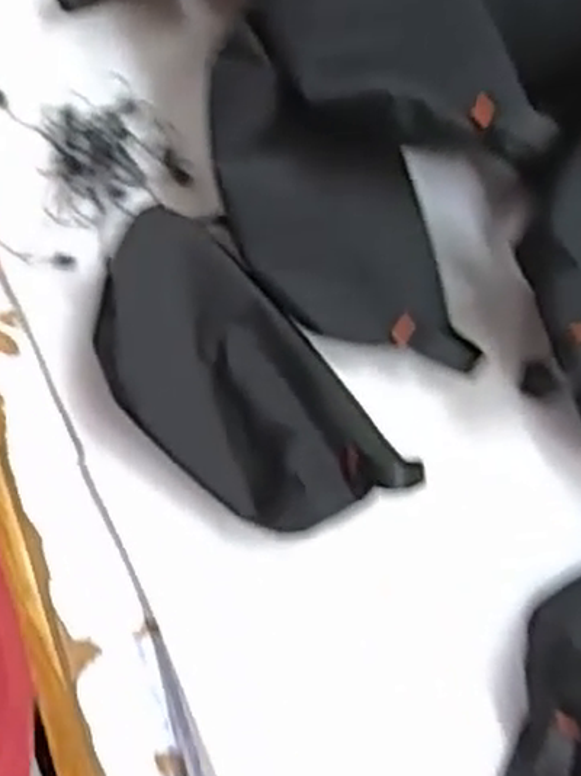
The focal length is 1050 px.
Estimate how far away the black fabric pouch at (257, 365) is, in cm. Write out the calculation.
Opposite edges: (125, 230), (357, 502)
True size ≈ 18.9 cm
Apparent size = √((357 - 125)² + (502 - 230)²) = 358 px
Depth = focal length × true size / apparent size = 1050 × 18.9 / 358 = 55.4 cm
